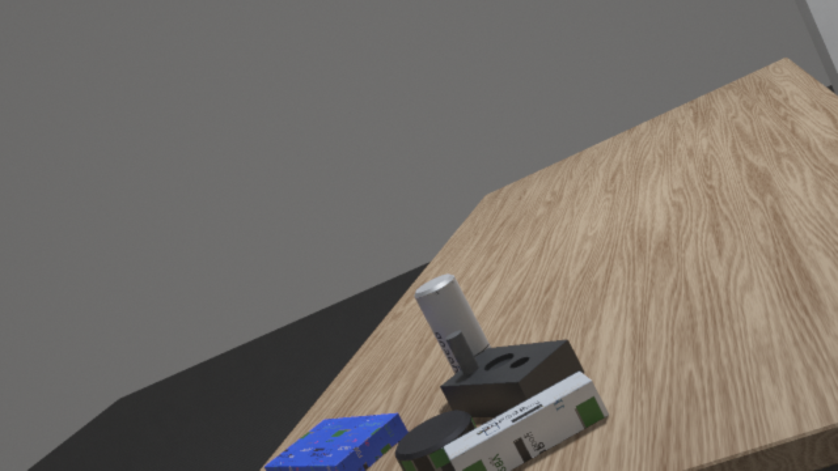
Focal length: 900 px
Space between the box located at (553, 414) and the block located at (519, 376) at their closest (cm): 4.9
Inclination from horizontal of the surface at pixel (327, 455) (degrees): 0
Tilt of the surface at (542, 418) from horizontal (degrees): 89
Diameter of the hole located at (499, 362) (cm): 3.6
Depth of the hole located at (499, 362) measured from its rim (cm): 0.6
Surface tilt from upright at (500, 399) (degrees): 0
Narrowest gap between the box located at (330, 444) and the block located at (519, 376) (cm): 6.3
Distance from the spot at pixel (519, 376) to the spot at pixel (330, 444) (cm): 26.2
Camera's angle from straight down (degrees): 82
